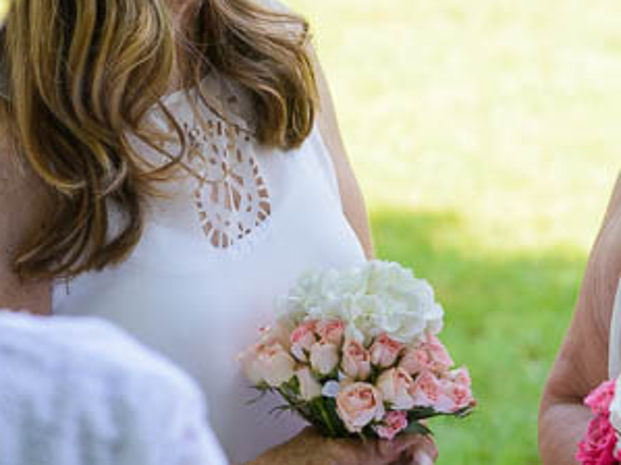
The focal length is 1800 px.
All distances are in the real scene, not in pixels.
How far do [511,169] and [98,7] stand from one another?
708 cm

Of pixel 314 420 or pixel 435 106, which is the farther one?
pixel 435 106

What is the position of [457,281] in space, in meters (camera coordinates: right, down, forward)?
(0.70, 0.23, 8.47)

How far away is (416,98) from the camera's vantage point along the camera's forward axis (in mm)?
11641

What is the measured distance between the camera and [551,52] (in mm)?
12636

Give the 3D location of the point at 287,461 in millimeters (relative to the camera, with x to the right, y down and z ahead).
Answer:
(-40, 405, 3195)

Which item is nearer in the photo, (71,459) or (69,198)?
(71,459)

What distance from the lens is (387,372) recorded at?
316cm

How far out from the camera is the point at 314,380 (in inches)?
122

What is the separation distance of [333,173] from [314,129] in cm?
10

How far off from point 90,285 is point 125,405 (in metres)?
1.43

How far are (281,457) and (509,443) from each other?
378 cm

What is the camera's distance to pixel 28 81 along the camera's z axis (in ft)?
10.4

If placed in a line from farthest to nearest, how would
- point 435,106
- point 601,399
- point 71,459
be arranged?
point 435,106 > point 601,399 > point 71,459

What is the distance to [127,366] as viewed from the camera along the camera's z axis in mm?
1781

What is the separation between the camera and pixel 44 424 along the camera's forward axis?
1.72 metres

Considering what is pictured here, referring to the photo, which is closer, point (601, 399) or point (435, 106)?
point (601, 399)

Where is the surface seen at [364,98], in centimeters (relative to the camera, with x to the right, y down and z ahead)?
(35, -87, 1171)

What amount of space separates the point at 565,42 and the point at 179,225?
9937 mm

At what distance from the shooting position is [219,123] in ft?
11.3

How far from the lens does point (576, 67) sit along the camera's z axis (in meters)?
12.2

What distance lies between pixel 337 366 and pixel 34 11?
828 millimetres

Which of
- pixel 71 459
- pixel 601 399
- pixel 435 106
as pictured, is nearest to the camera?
pixel 71 459
